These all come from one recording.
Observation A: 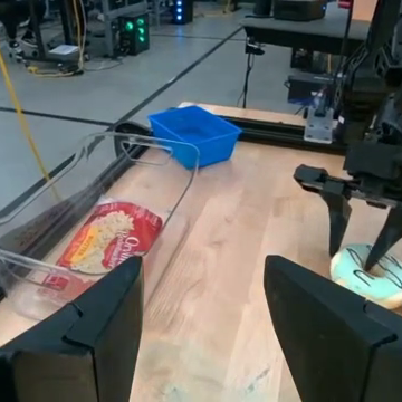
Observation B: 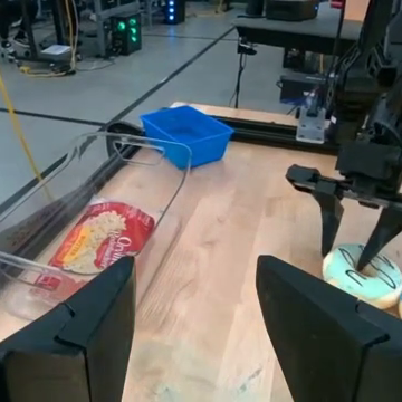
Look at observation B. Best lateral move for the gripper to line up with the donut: right.
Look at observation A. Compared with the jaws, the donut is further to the right in the image.
